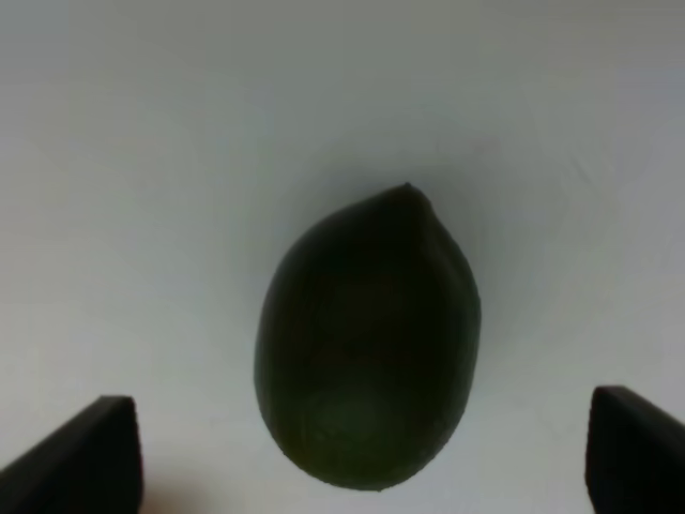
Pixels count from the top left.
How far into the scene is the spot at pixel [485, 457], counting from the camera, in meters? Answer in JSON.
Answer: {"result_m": 0.205}
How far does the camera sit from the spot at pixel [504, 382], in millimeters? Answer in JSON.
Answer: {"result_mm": 203}
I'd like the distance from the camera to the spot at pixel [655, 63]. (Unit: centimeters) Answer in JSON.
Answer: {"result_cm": 19.3}
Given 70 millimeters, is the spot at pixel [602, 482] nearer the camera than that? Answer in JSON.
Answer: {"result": false}
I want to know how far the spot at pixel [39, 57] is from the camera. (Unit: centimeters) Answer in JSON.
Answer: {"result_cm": 19.2}
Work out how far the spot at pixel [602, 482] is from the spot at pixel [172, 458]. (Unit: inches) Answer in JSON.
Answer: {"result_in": 5.4}
